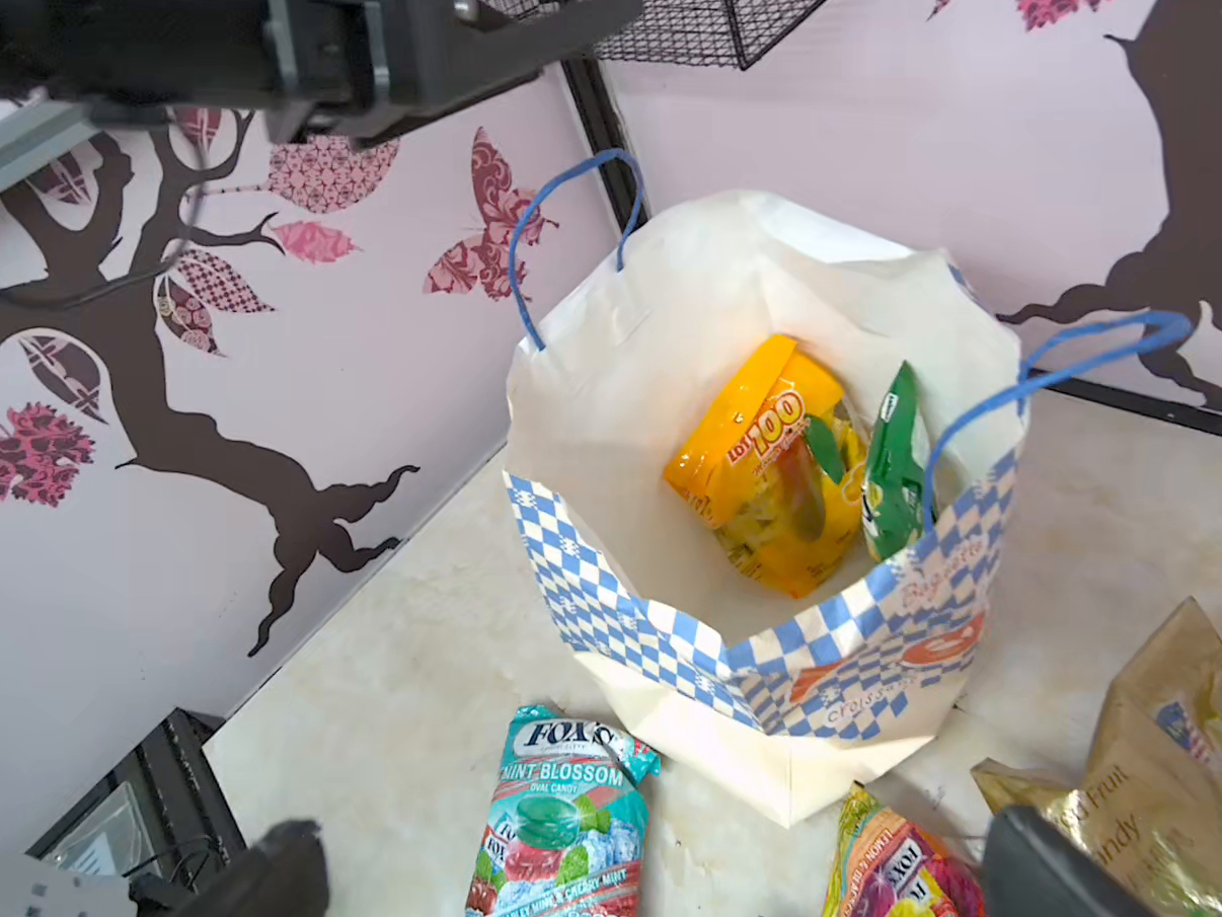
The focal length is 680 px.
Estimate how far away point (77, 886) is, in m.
0.335
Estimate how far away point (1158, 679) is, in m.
0.376
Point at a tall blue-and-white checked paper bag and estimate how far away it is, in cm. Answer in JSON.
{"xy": [784, 694], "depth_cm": 31.7}
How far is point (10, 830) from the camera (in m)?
0.629
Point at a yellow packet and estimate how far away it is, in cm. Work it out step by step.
Pixel: (771, 461)
Endpoints: (720, 543), (846, 406)
Size in pixels = sqrt((846 - 720)^2 + (543 - 406)^2) = 186 px
Physical size ≈ 13.7 cm
Distance from the camera = focal length * physical size / size in pixels = 680 * 13.7 / 186 = 50.1 cm
